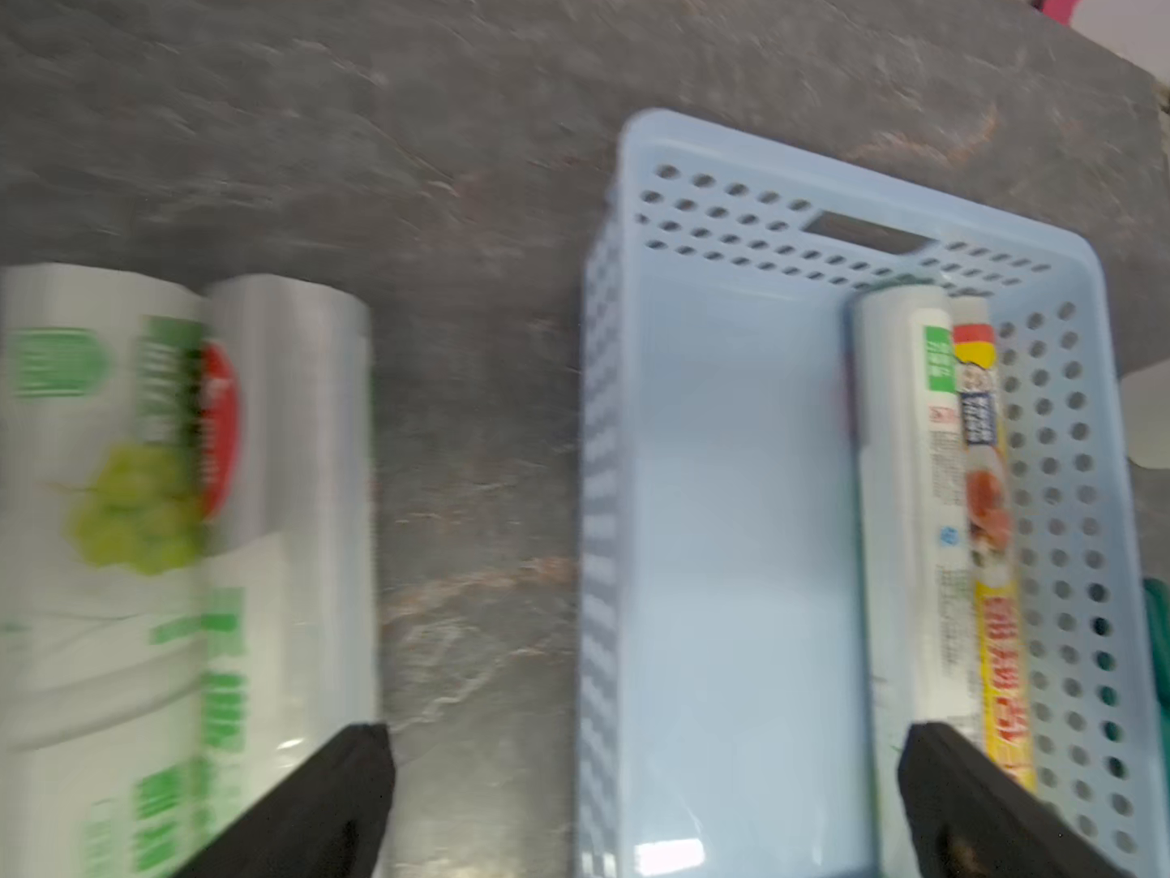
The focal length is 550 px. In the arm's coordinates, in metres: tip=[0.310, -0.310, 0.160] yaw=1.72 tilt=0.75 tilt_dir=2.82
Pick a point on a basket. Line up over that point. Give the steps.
Basket: pixel (743, 500)
Going straight down, the gripper lands at: (498, 635)
Error right in the image ≈ 0.116 m
Error up in the image ≈ 0.054 m
Image right, in the arm's axes = (cos(yaw), sin(yaw)) = (cos(1.72), sin(1.72)) = (-0.149, 0.989)
Image up, in the arm's axes = (-sin(yaw), cos(yaw)) = (-0.989, -0.149)
Move = error right × image right + error up × image up = 0.116 × (-0.149, 0.989) + 0.054 × (-0.989, -0.149) = (-0.071, 0.107) m
Goal = tip + move = (0.310, -0.310) + (-0.071, 0.107) = (0.239, -0.203) m
Length of the move = √((-0.071)² + 0.107²) = 0.128 m
Lined up to begin with (within 0.02 m)? 0.128 ≥ 0.02, so no
